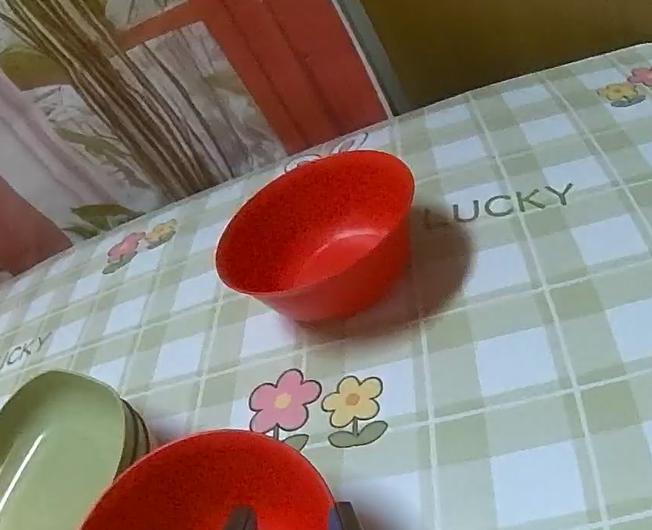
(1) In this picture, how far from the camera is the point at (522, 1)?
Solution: Around 47.8 cm
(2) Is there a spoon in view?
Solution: No, there isn't.
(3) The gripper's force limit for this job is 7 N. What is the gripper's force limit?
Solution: The gripper's force limit is 7 N.
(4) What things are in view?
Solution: Two red bowls, a stack of green dishes, a checked floral tablecloth and a patterned backdrop are in view.
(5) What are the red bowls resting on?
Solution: The checked tablecloth.
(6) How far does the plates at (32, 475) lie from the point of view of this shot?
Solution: Around 32.1 cm
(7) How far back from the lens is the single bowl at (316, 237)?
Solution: Around 37.3 cm
